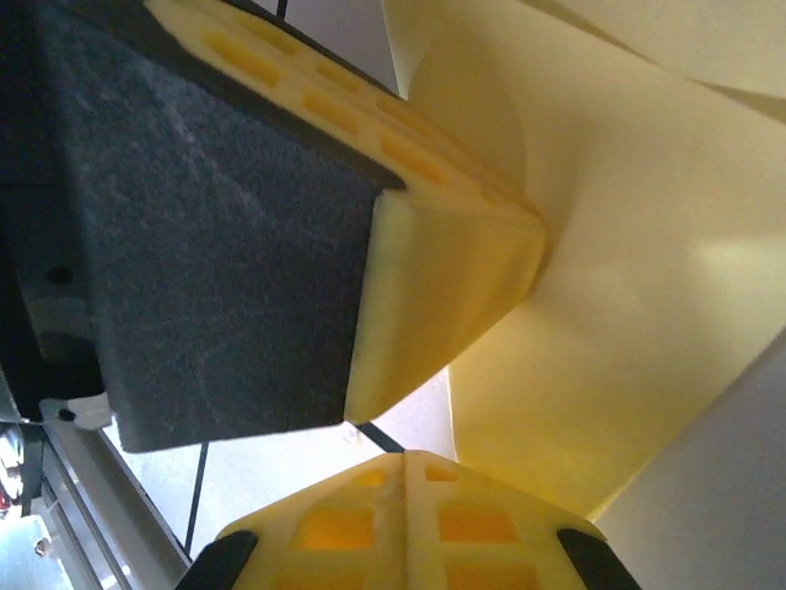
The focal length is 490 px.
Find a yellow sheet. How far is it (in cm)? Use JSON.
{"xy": [653, 175], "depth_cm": 7.2}
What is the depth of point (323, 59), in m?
0.078
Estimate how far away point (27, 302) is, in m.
0.061
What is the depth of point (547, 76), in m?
0.081
